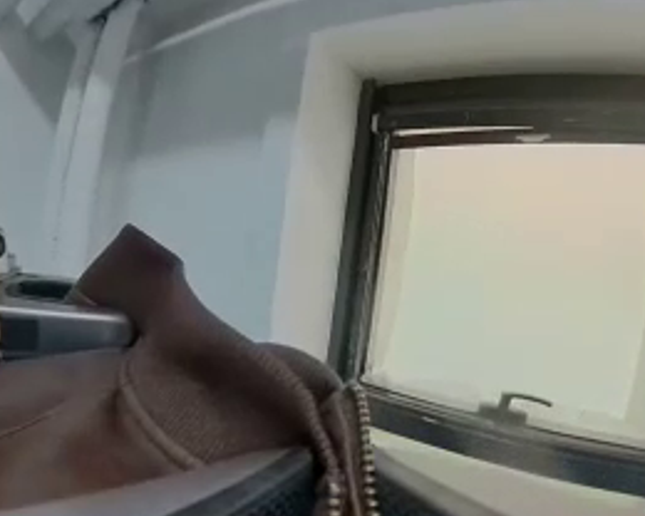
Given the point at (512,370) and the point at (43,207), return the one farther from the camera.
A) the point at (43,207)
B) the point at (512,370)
A) the point at (43,207)
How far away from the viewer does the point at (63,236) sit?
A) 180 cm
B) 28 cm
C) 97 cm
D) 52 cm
C) 97 cm
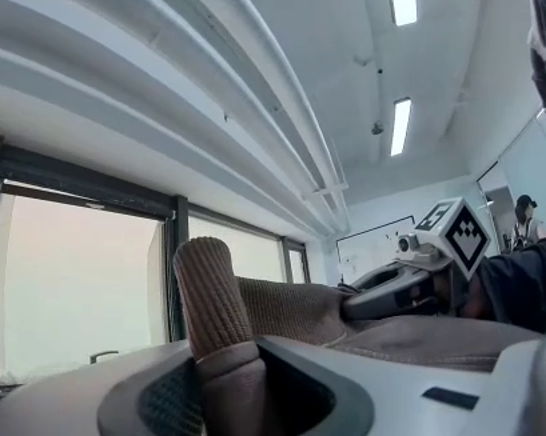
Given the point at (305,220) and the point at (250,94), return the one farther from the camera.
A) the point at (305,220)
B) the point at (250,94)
A) the point at (305,220)
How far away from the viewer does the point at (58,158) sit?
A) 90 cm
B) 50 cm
B) 50 cm
